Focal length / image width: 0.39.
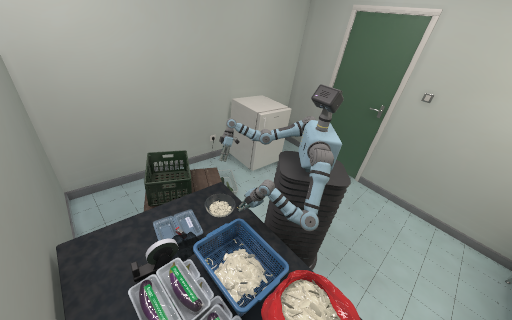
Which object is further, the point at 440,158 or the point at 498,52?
the point at 440,158

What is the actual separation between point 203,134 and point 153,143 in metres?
0.630

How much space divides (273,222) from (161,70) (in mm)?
1808

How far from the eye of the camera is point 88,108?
6.157 ft

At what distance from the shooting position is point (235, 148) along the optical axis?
3.049 metres

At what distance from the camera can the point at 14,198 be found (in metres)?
0.793

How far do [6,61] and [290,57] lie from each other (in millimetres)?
2922

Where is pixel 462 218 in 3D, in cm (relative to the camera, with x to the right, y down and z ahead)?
(221.9, 62.9, 230.0)

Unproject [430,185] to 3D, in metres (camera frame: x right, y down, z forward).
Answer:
(1.988, 0.291, 2.438)

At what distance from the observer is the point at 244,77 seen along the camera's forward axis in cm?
280.4

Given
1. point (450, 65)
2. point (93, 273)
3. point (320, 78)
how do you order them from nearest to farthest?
point (93, 273), point (450, 65), point (320, 78)

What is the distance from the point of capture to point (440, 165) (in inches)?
91.36

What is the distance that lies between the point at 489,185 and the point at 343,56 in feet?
6.804

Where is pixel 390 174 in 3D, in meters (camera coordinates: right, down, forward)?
(1.716, 0.185, 2.731)

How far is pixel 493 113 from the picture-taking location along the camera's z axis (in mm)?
1931

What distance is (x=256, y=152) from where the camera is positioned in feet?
8.999

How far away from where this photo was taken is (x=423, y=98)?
2.269 m

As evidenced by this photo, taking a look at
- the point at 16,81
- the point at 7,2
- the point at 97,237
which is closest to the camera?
the point at 97,237

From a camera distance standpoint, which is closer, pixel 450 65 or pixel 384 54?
pixel 450 65

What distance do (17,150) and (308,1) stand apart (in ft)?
11.011

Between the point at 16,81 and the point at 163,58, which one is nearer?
the point at 16,81

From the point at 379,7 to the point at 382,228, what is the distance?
242.7cm

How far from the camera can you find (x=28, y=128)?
148.2 centimetres
